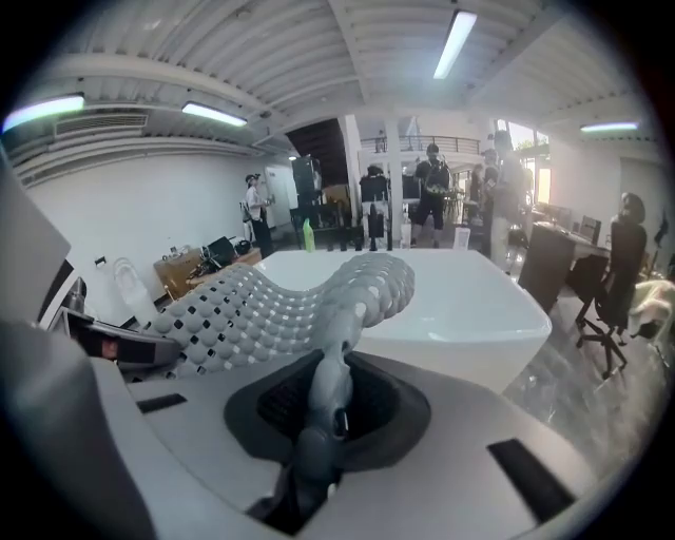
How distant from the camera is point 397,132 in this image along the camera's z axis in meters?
2.23

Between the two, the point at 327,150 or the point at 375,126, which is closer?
the point at 327,150

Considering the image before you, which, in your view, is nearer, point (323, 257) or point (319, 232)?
point (323, 257)

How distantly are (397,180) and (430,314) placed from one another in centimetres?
290.0

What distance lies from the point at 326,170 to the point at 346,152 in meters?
0.91

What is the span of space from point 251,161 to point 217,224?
1986mm

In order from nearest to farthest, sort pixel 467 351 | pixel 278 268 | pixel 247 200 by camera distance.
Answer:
pixel 467 351 → pixel 278 268 → pixel 247 200

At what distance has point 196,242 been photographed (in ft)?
7.83

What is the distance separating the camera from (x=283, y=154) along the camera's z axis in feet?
12.38

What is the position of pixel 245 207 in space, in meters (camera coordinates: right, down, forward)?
(-1.570, -1.116, 2.434)

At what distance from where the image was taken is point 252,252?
1808 mm

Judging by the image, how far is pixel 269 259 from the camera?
1065 millimetres

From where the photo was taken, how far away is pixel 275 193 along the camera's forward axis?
4.46 m

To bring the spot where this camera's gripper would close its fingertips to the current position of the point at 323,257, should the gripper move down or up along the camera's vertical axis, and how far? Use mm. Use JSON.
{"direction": "up", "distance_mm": 138}

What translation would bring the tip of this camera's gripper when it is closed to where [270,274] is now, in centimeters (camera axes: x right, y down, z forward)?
(-35.6, -3.5, 74.1)

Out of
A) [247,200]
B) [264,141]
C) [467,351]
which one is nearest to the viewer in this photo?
[467,351]

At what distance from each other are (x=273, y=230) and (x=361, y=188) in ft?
9.24

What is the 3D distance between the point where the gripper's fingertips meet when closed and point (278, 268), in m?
0.87

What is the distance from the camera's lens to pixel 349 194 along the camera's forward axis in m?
3.06

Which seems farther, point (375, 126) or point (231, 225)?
point (375, 126)

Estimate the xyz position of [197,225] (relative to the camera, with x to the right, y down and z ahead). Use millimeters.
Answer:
(-2593, -872, 2374)

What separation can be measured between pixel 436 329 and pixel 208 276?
1.72 meters

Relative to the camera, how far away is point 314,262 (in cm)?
94.1

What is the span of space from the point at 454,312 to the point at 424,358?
206 mm

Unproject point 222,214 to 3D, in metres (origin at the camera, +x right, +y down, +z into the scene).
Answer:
(-2.428, -1.216, 2.869)

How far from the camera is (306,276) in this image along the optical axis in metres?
0.79

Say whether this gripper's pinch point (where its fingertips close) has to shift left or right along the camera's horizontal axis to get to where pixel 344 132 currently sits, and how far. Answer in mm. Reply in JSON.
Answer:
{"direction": "right", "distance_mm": 183}
